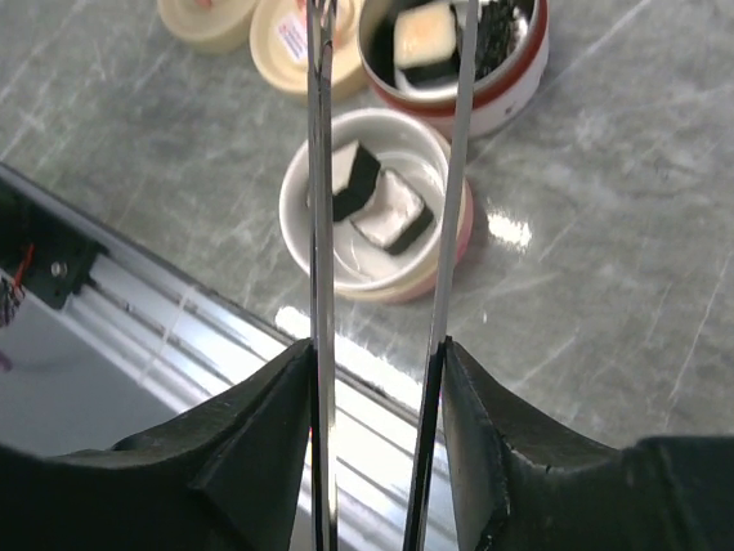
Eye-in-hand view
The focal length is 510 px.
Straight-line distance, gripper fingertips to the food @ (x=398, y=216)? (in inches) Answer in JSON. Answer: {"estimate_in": 6.7}
